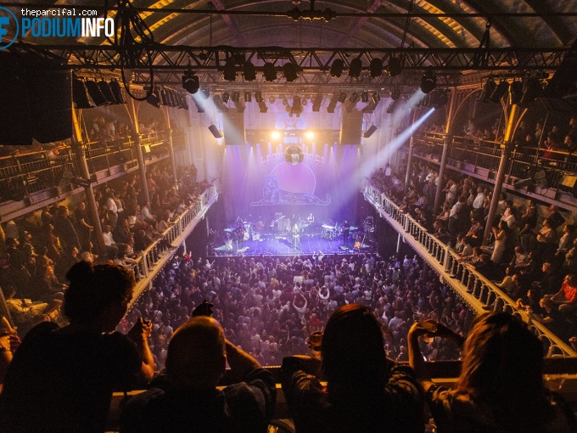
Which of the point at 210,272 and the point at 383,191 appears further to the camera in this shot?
the point at 383,191

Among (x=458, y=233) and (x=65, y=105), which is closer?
(x=65, y=105)

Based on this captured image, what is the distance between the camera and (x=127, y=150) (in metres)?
15.6

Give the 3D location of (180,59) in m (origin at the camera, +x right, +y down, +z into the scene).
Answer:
(-2.93, -4.24, 8.85)

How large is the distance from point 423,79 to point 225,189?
65.6 ft

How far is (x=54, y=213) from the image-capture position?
11.3 metres

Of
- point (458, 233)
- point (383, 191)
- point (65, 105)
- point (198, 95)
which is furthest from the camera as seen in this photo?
point (383, 191)

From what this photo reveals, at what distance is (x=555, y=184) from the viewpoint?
9.54 metres

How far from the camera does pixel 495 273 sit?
9.08 metres

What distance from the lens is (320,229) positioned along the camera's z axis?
24.5 metres

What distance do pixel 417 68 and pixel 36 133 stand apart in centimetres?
876

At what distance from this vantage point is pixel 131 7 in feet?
20.5

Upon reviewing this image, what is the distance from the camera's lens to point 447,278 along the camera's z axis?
10.7 metres

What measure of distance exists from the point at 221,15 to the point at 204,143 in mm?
12983

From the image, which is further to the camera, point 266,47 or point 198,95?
point 198,95

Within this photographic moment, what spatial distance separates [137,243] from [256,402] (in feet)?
35.8

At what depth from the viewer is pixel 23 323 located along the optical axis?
732 centimetres

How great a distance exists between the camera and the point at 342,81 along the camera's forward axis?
16.2m

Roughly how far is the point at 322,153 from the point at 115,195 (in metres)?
17.4

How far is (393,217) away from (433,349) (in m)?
9.26

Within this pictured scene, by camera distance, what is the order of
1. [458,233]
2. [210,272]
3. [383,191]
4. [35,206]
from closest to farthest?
[35,206] < [458,233] < [210,272] < [383,191]

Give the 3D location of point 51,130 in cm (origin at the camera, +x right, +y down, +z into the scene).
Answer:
(-454, -165, 630)

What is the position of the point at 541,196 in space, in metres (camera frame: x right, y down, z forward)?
(7.74, -0.61, 9.77)
